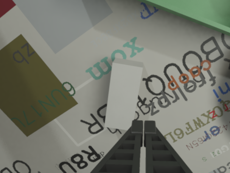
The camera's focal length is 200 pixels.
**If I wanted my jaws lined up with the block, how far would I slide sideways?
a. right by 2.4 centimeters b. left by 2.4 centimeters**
b

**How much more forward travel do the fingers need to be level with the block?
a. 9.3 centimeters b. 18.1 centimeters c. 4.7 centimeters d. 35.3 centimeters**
a

